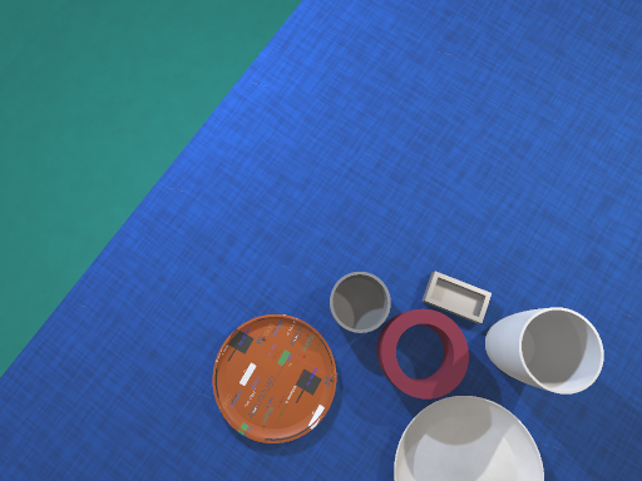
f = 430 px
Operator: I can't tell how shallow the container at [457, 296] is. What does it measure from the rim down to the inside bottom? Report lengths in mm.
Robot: 13
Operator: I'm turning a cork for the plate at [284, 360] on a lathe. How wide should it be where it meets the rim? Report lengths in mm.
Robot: 164
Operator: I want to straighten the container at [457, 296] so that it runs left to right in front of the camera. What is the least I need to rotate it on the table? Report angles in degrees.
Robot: 22
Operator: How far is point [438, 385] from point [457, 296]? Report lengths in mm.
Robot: 132
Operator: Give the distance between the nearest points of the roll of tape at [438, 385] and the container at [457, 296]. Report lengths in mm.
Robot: 11
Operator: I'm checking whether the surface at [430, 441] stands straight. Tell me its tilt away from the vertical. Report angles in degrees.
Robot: 90
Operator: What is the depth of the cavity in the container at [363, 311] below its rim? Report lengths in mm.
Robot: 39
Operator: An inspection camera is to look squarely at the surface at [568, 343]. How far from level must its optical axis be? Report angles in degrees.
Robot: 3
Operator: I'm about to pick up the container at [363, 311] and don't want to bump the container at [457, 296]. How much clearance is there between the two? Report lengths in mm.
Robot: 52
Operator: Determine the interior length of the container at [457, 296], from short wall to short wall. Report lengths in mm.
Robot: 71
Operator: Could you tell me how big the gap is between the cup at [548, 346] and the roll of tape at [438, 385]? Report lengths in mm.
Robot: 32
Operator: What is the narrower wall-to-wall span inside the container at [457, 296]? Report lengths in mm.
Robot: 32
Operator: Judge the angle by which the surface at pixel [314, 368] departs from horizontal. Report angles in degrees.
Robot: 0
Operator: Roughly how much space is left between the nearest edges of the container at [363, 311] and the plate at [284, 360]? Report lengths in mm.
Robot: 28
